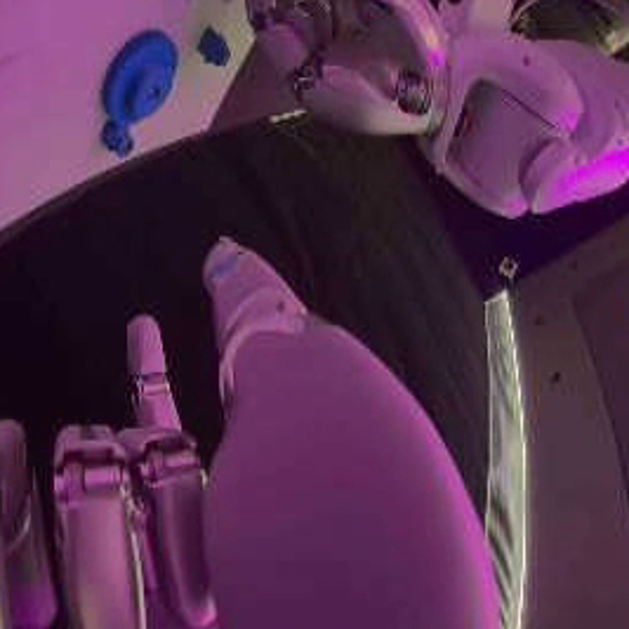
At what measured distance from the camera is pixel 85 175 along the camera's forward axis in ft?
0.68

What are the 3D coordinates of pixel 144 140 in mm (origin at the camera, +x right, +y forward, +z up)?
(-145, 252, 136)

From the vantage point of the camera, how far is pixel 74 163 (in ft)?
0.60

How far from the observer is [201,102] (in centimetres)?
29.4

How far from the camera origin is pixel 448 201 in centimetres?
211.8

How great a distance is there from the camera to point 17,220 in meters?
0.16

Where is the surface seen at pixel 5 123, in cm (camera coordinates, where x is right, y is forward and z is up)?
(-15.1, 10.6, 9.4)

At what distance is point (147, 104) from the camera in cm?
19.0

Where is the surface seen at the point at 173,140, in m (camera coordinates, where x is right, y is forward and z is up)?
(-0.137, 0.298, 0.153)

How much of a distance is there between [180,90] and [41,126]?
13.7cm

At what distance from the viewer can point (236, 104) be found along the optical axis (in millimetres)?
370

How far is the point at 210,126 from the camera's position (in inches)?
13.83

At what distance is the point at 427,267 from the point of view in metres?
1.50
